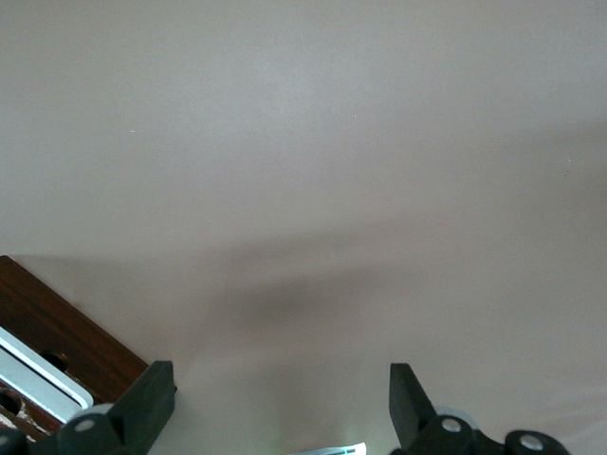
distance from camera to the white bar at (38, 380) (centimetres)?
It's roughly 45.5 centimetres from the lens.
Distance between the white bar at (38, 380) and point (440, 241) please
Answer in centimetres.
It's about 59.4 centimetres.
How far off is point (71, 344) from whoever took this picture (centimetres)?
Around 54.0 centimetres.
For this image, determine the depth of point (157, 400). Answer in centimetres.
It's roughly 13.2 centimetres from the lens.
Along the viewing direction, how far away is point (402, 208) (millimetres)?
Roughly 582 millimetres.
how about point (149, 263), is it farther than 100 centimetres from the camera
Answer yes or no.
no
